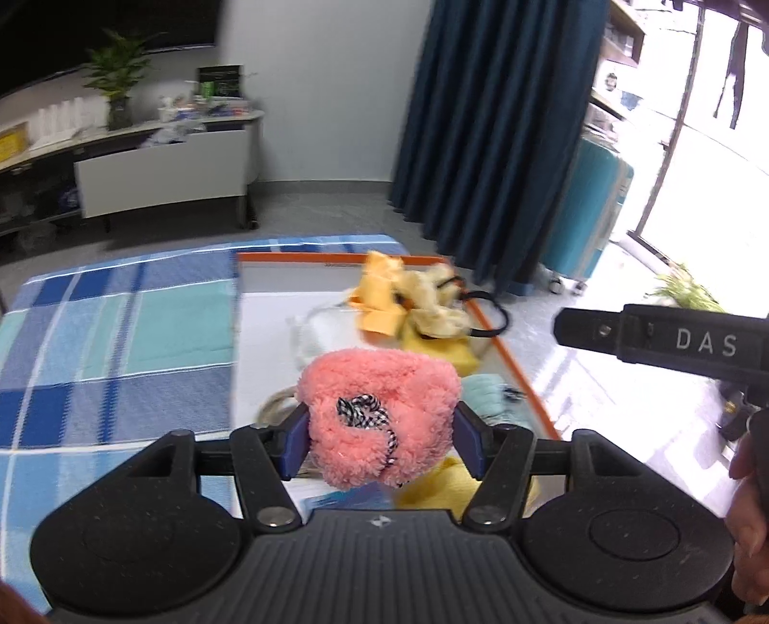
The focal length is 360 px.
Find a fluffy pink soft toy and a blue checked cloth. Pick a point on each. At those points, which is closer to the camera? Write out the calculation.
Fluffy pink soft toy: at (417, 389), depth: about 14.8 cm
Blue checked cloth: at (116, 354), depth: about 27.7 cm
Comparison: 14.8 < 27.7
Answer: fluffy pink soft toy
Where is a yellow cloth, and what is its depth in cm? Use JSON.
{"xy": [447, 486], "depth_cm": 20.4}
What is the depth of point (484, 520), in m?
0.060
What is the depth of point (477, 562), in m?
0.048
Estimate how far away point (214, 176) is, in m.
1.023
